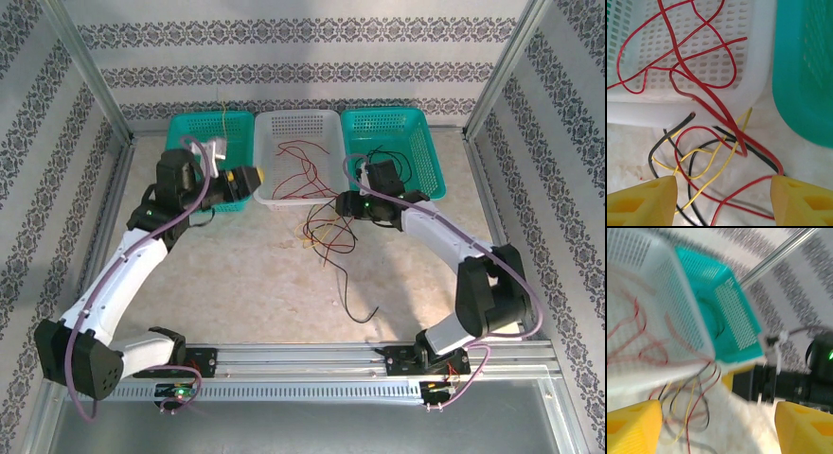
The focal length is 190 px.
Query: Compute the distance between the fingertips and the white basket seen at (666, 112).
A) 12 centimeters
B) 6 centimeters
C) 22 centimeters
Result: B)
